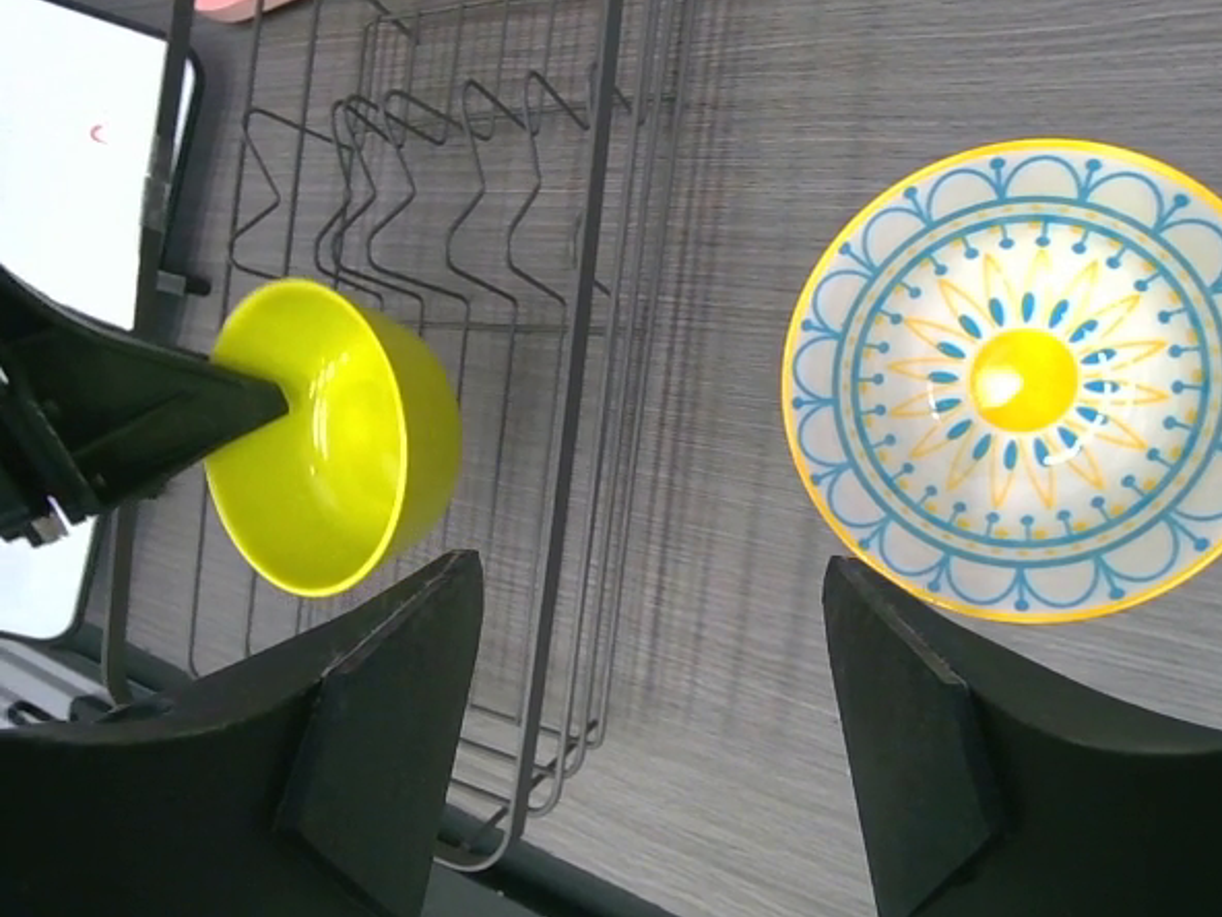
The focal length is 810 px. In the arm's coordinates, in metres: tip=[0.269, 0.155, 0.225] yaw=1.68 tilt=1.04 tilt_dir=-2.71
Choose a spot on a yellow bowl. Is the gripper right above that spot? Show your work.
Yellow bowl: at (333, 488)
Spot straight below the gripper: (892, 554)
Error right in the picture ≈ -0.212 m
Error up in the picture ≈ 0.026 m
Picture right, in the arm's axes = (cos(yaw), sin(yaw)) = (cos(1.68), sin(1.68)) = (-0.109, 0.994)
Picture up, in the arm's axes = (-sin(yaw), cos(yaw)) = (-0.994, -0.109)
Move = error right × picture right + error up × picture up = -0.212 × (-0.109, 0.994) + 0.026 × (-0.994, -0.109) = (-0.003, -0.214) m
Target = tip + move = (0.269, 0.155) + (-0.003, -0.214) = (0.266, -0.059) m
Length of the move = √((-0.003)² + (-0.214)²) = 0.214 m
Lined up (within 0.02 m)? 0.214 ≥ 0.02, so no
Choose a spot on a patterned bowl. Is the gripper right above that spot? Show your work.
Patterned bowl: at (1043, 391)
Spot straight below the gripper: (892, 554)
Error right in the picture ≈ 0.062 m
Error up in the picture ≈ 0.051 m
Picture right, in the arm's axes = (cos(yaw), sin(yaw)) = (cos(1.68), sin(1.68)) = (-0.109, 0.994)
Picture up, in the arm's axes = (-sin(yaw), cos(yaw)) = (-0.994, -0.109)
Move = error right × picture right + error up × picture up = 0.062 × (-0.109, 0.994) + 0.051 × (-0.994, -0.109) = (-0.057, 0.056) m
Target = tip + move = (0.269, 0.155) + (-0.057, 0.056) = (0.212, 0.211) m
Length of the move = √((-0.057)² + 0.056²) = 0.080 m
Lined up (within 0.02 m)? 0.080 ≥ 0.02, so no
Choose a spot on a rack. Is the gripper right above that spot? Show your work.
Rack: at (465, 168)
Spot straight below the gripper: (892, 554)
Error right in the picture ≈ -0.226 m
Error up in the picture ≈ 0.210 m
Picture right, in the arm's axes = (cos(yaw), sin(yaw)) = (cos(1.68), sin(1.68)) = (-0.109, 0.994)
Picture up, in the arm's axes = (-sin(yaw), cos(yaw)) = (-0.994, -0.109)
Move = error right × picture right + error up × picture up = -0.226 × (-0.109, 0.994) + 0.210 × (-0.994, -0.109) = (-0.184, -0.248) m
Target = tip + move = (0.269, 0.155) + (-0.184, -0.248) = (0.085, -0.093) m
Length of the move = √((-0.184)² + (-0.248)²) = 0.309 m
Lined up (within 0.02 m)? 0.309 ≥ 0.02, so no
